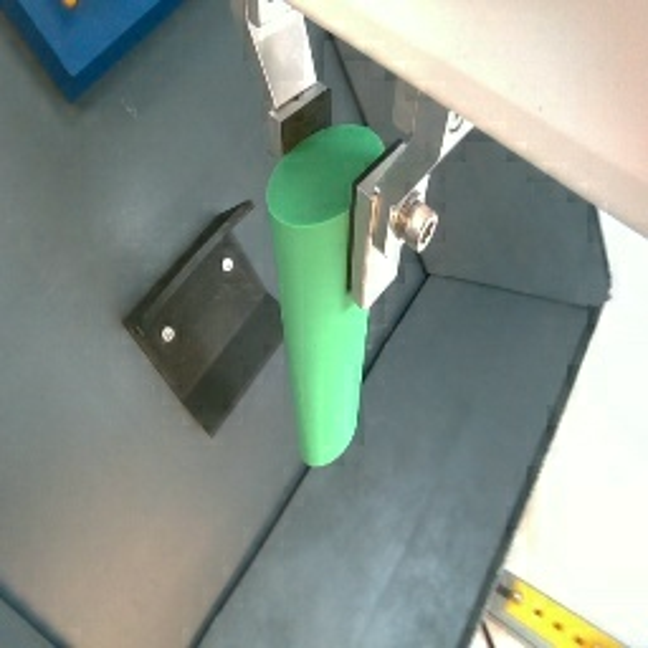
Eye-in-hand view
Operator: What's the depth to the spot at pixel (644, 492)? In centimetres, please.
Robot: about 45.6 centimetres
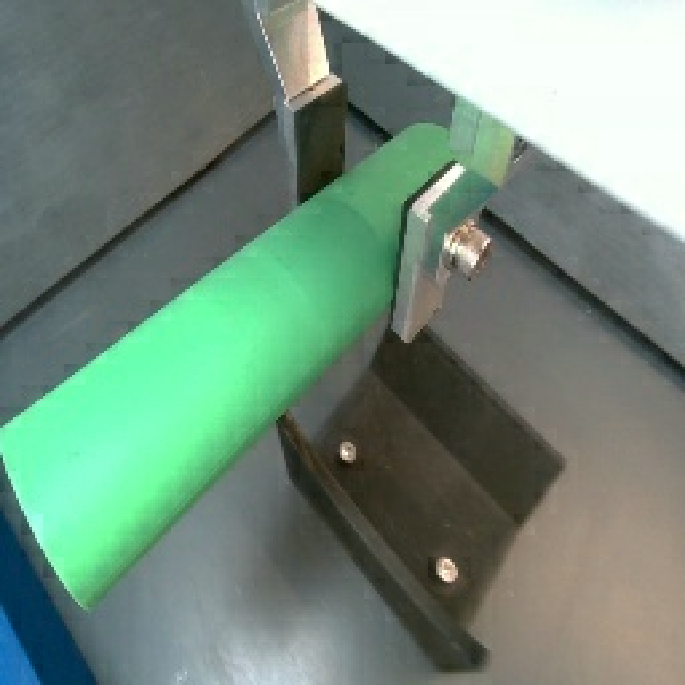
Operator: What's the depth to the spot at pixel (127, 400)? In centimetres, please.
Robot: about 10.0 centimetres
